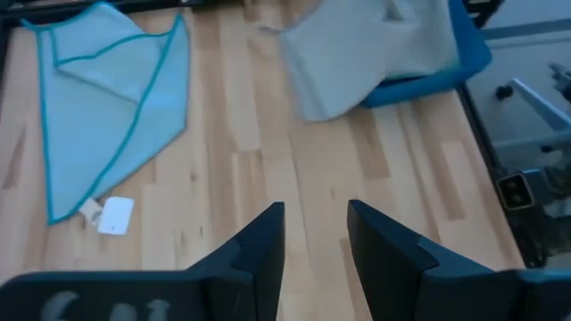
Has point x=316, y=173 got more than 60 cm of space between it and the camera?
no
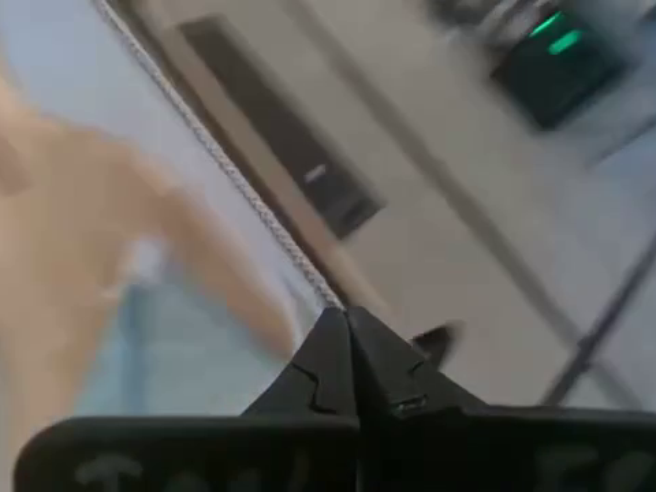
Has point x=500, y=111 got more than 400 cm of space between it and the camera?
no
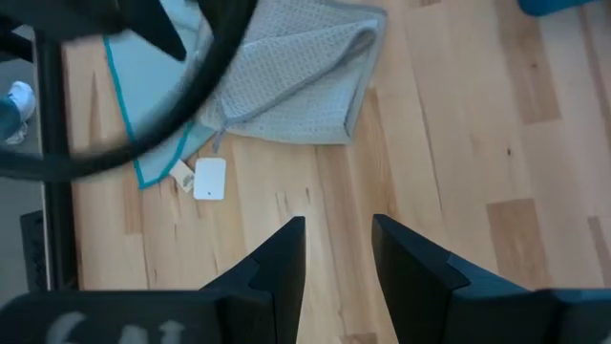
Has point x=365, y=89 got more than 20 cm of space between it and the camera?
yes
